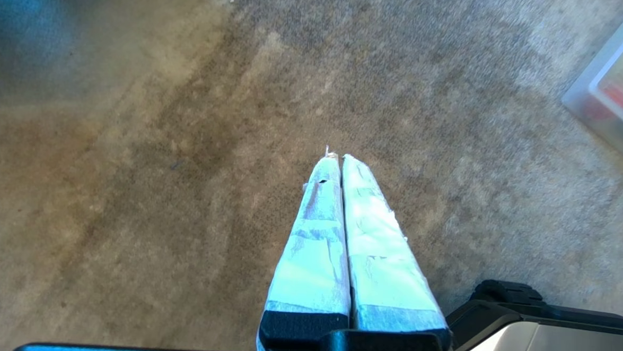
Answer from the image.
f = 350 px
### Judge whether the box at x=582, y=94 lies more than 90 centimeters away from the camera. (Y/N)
N.

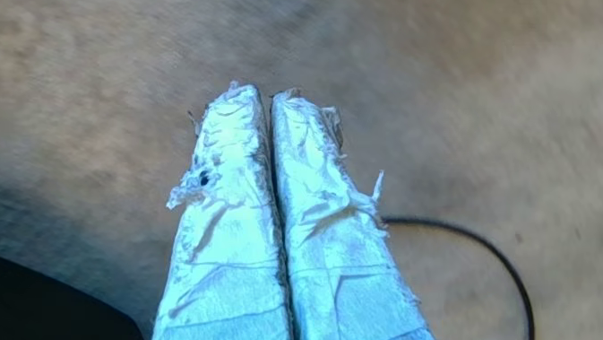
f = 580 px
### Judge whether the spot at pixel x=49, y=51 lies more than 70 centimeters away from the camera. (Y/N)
N.

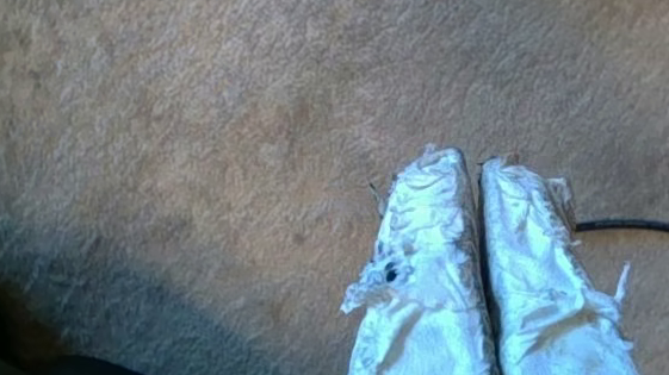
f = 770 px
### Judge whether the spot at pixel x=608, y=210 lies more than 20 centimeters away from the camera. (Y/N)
Y.

